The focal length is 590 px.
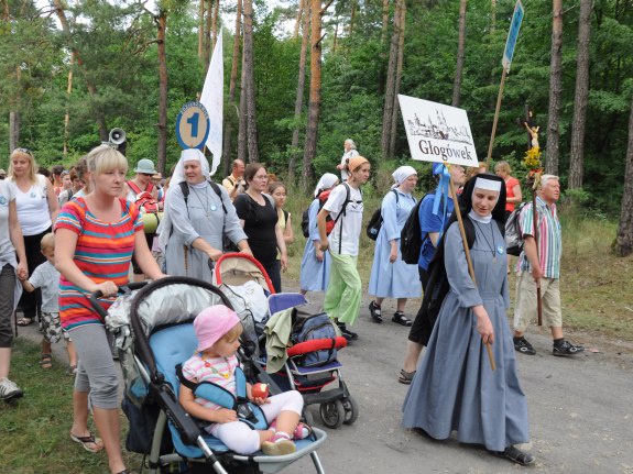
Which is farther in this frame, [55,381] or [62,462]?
[55,381]

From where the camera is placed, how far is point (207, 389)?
125 inches

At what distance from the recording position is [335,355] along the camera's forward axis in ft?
15.5

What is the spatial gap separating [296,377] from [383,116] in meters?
24.5

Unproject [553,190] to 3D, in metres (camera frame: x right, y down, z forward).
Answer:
(2.76, -0.54, 6.98)

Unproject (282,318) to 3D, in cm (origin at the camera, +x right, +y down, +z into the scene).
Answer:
(-25, 60, 434)

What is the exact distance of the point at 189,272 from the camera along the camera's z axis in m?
5.39

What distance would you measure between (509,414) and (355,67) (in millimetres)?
28594

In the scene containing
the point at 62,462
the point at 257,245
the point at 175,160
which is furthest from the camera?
the point at 175,160

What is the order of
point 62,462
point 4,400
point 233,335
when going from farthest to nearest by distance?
1. point 4,400
2. point 62,462
3. point 233,335

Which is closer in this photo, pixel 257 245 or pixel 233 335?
pixel 233 335

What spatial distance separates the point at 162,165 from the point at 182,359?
904 inches

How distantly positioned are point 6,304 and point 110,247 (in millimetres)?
1919

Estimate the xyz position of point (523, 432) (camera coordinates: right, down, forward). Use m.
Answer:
(1.50, 1.42, 4.32)

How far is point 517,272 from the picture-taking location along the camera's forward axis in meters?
7.46

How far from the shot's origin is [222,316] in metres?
3.28

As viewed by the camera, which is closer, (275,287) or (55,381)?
(55,381)

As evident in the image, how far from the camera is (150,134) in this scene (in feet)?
113

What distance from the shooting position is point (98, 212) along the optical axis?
364 cm

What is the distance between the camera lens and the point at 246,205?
633 centimetres

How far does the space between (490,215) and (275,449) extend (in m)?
2.53

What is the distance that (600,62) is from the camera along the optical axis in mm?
19232

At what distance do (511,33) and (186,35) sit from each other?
108 feet
